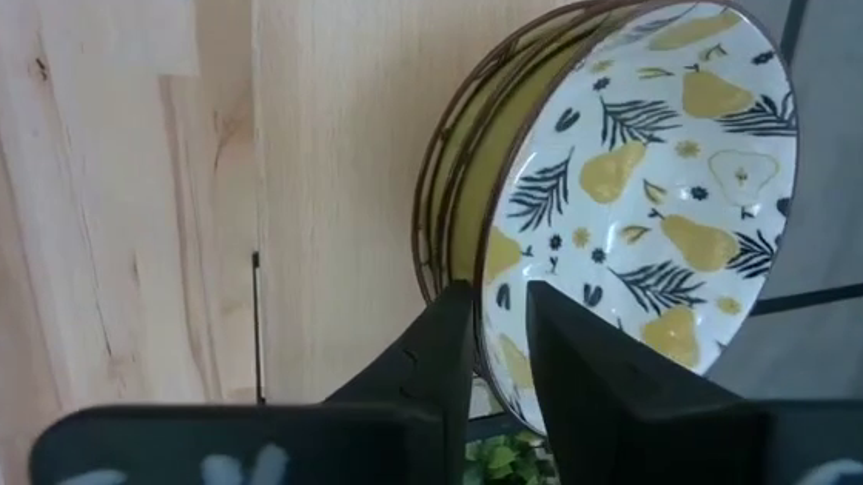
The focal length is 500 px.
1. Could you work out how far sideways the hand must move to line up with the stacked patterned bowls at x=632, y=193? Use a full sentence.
The arm's lateral step to align the jaws with the stacked patterned bowls at x=632, y=193 is 4.7 cm to the right.
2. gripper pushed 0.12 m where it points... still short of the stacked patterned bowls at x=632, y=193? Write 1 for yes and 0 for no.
0
